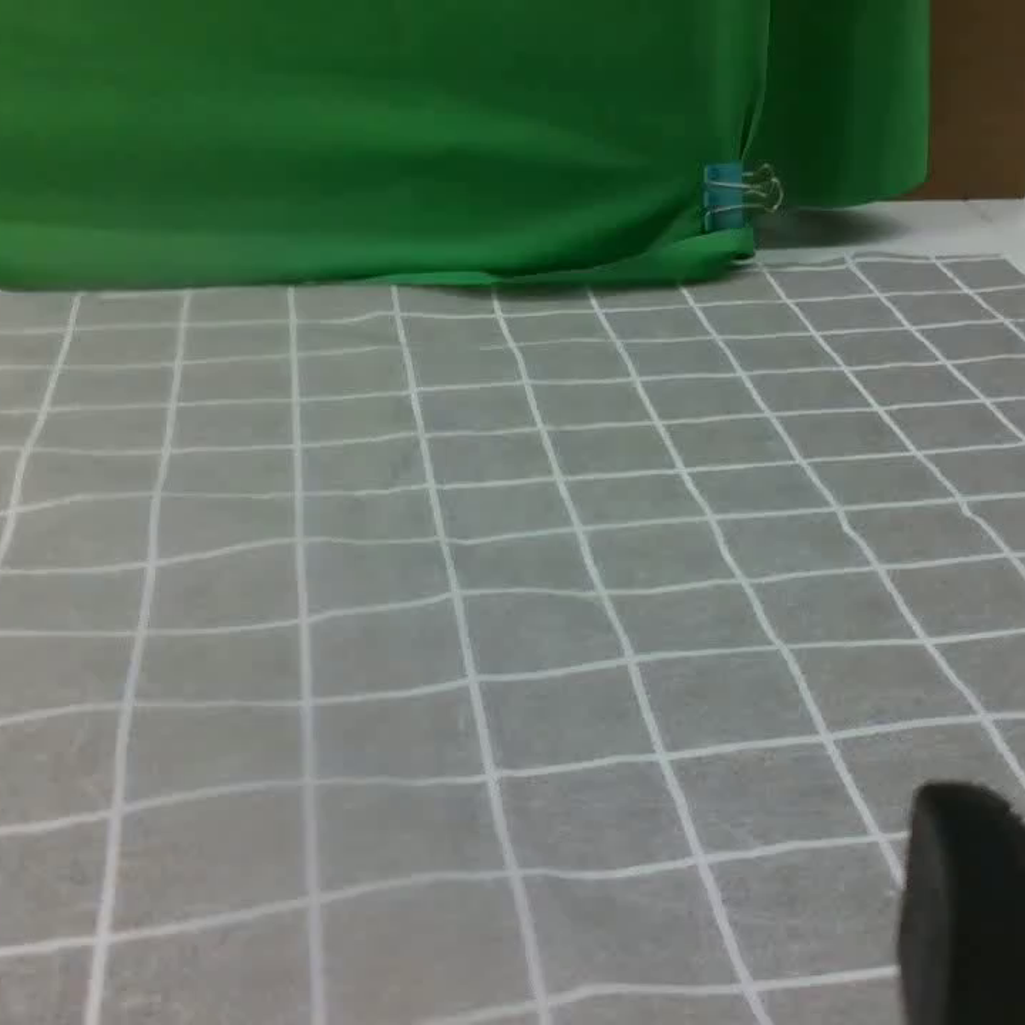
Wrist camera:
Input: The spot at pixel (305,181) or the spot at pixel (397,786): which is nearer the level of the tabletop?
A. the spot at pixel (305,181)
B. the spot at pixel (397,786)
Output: B
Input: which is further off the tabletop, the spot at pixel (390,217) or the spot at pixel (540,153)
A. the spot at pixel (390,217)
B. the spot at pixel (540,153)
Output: B
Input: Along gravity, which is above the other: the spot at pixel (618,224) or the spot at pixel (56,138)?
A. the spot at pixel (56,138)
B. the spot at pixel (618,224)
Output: A
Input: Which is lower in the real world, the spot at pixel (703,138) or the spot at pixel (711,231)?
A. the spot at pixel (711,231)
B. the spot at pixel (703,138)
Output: A
